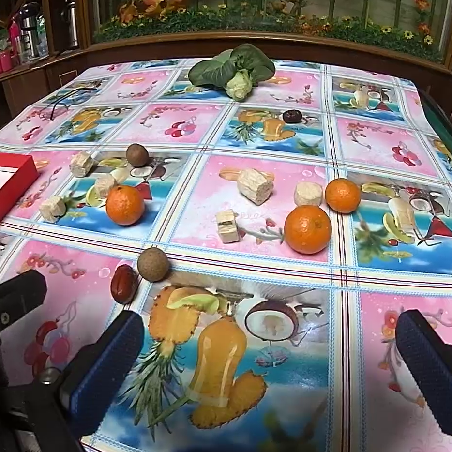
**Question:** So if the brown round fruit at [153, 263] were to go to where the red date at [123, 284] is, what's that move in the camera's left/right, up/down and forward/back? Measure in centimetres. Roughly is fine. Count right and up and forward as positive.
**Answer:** (-2, -1, -1)

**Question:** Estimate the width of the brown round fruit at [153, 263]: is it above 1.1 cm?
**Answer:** yes

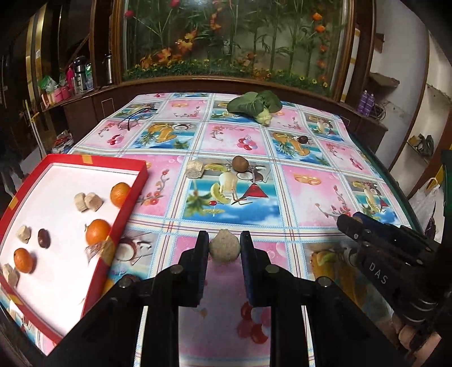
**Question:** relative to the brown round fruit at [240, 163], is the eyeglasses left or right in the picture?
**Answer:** left

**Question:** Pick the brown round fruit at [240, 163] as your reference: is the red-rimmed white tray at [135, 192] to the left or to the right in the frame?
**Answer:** left

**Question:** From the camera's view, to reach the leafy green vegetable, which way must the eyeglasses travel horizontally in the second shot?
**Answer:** right

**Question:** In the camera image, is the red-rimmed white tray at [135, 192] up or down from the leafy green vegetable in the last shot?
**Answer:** down

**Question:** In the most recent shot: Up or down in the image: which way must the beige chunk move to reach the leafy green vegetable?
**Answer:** up

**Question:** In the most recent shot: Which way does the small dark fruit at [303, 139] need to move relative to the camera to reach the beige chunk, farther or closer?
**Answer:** closer

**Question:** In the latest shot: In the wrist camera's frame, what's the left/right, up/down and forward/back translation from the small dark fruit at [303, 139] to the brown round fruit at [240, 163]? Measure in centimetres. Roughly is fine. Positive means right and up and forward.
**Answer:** (-16, -8, -11)

